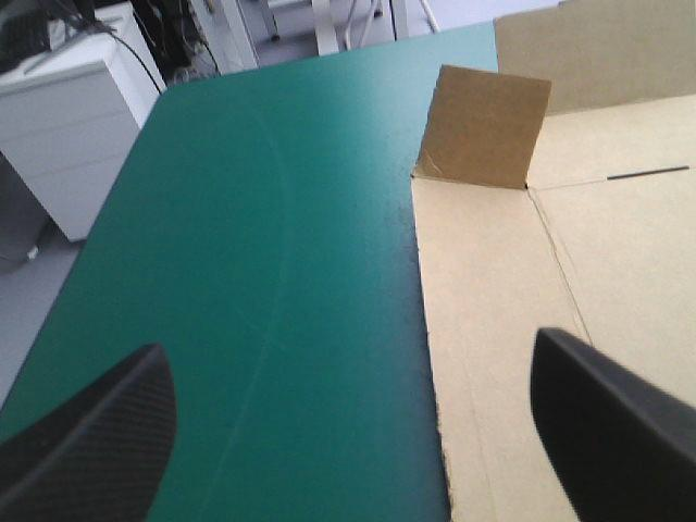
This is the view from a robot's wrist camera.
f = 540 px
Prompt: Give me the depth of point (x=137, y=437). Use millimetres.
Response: Looks like 101 mm.

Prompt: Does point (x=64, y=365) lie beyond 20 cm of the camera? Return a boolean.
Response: true

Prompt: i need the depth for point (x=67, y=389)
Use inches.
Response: Roughly 15.4 in.

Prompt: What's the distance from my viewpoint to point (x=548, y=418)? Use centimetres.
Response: 11.1 cm, roughly.

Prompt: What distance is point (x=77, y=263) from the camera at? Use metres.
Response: Somewhere near 0.496 m.

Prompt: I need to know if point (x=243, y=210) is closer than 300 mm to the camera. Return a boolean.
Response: false

